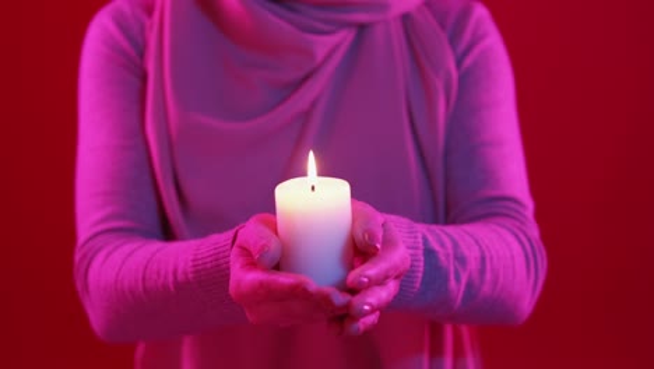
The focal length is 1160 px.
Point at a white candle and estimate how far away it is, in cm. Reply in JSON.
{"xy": [315, 227], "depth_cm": 104.9}
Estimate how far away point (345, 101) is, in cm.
142.5
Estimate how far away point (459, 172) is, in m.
1.379
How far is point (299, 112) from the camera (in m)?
1.404
